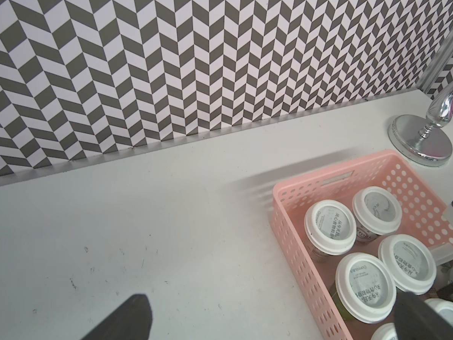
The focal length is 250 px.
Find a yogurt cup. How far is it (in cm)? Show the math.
Pixel: (378, 210)
Edges: (374, 186), (380, 235)
Size in the image = sqrt((380 - 374)^2 + (235 - 186)^2) = 49 px
Real size ≈ 7.1 cm
Distance from the camera = focal length * real size / size in the image = 250 * 7.1 / 49 = 36.2 cm
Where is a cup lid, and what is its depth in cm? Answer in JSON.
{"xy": [405, 256], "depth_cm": 34.4}
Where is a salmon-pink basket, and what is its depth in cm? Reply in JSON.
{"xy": [383, 169], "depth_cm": 47.2}
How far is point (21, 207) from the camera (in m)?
0.375
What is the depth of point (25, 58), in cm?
32.2
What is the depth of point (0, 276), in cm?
31.8
